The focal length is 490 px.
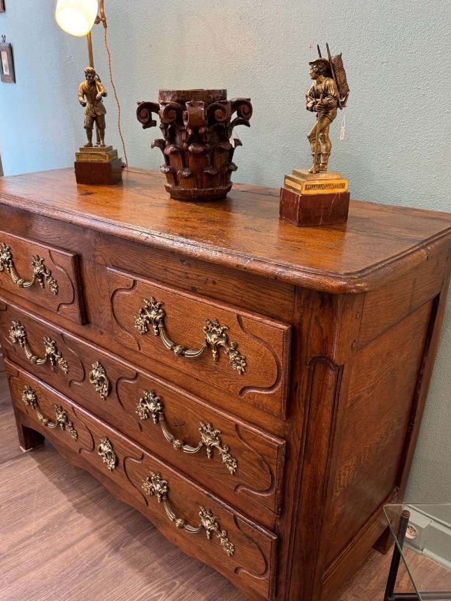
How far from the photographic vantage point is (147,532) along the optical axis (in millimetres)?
1468

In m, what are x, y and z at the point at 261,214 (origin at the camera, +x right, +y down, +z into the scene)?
(0.08, -0.18, 1.04)

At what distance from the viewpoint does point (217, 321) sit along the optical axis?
87cm

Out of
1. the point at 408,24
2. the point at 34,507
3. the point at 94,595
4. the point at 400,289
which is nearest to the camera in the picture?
the point at 400,289

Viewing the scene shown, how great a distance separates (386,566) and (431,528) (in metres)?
0.40

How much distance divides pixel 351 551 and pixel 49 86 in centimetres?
203

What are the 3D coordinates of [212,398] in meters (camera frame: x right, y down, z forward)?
(-0.03, 0.19, 0.95)

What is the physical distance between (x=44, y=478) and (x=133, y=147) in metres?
1.20

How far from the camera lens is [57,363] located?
1369mm

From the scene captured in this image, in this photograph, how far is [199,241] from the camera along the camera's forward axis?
33.2 inches

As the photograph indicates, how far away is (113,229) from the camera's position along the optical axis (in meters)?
0.96

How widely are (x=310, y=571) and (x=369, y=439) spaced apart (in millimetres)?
280

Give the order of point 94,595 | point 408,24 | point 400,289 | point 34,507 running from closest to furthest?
point 400,289 < point 408,24 < point 94,595 < point 34,507

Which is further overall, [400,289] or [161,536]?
[161,536]

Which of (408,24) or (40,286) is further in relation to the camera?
(40,286)

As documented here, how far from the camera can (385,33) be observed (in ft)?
3.64

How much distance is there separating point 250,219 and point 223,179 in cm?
21

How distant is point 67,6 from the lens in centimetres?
118

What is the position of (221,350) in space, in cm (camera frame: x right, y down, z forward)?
(-1, 9, 89)

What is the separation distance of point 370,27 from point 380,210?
0.41 meters

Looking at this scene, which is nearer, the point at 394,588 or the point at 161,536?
the point at 394,588

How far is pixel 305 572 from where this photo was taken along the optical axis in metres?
0.94

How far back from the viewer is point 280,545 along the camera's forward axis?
37.4 inches
